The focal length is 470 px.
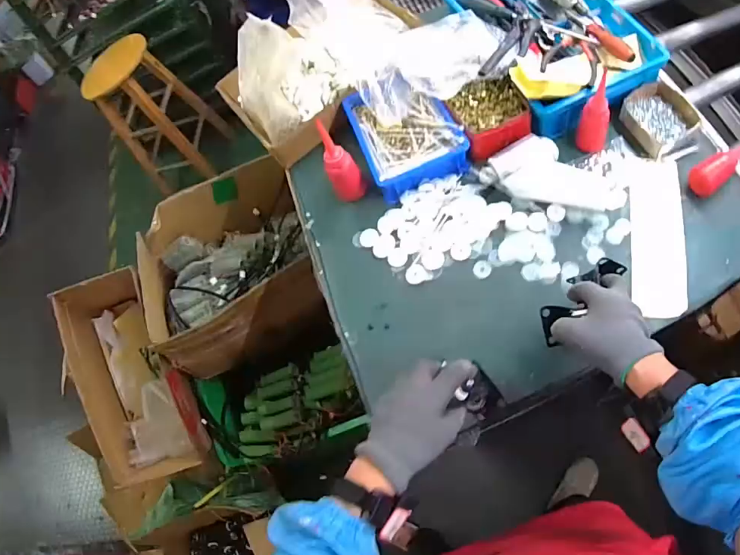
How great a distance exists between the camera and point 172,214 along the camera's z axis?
100.8 centimetres

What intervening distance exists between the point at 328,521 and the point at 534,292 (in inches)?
16.10

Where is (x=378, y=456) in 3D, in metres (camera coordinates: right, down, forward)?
(0.006, 0.173, 0.427)

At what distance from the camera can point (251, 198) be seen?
113.3 centimetres

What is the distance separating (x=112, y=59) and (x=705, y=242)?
1.688 m

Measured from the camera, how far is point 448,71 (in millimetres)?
671

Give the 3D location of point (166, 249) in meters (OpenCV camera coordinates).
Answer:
(-0.496, -0.056, 1.056)

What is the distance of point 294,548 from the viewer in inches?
14.23

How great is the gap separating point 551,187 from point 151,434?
3.221 ft

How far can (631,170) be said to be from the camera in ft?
2.088

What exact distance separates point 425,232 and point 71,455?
1.739 metres

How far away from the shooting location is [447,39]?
697 millimetres

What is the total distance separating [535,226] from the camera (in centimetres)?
64.2

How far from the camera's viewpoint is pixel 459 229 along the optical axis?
67.1 cm

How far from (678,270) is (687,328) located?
1.578ft

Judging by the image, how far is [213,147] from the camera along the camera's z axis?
1809 millimetres

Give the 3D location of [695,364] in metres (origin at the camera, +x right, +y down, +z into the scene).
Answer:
(0.829, 0.261, 0.983)
